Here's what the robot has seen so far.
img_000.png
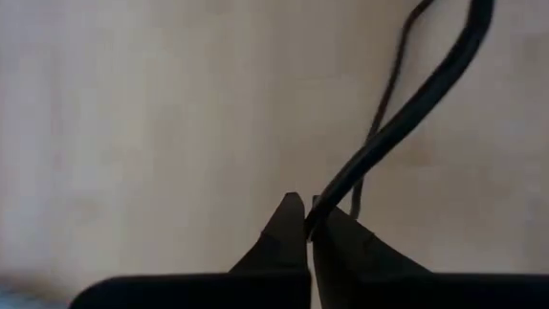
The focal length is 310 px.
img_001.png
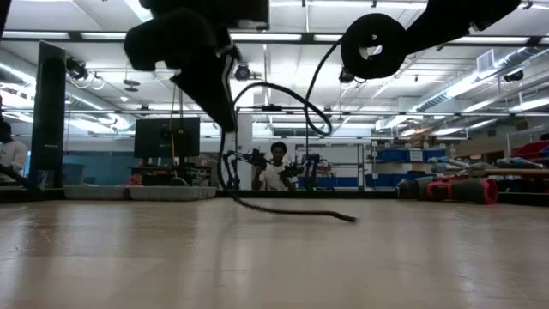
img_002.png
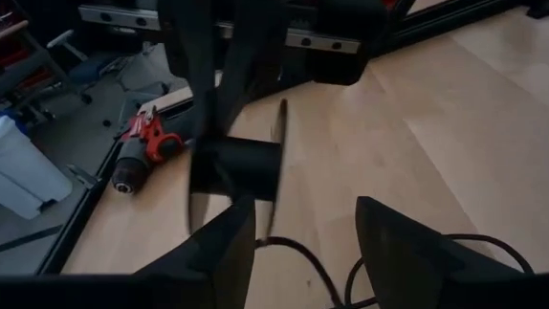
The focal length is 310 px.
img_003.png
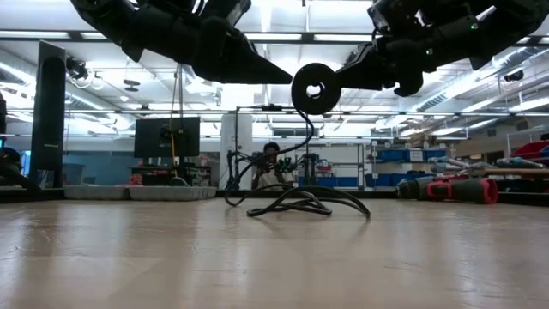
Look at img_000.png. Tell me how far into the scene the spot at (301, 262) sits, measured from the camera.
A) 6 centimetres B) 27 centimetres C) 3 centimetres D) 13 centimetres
A
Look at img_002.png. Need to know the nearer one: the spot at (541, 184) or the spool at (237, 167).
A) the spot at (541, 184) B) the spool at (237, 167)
B
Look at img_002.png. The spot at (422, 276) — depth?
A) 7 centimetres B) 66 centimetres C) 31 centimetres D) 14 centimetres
A
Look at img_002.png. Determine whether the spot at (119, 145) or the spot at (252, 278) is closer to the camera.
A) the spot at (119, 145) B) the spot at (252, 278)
B
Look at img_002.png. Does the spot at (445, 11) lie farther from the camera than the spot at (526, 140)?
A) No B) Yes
B
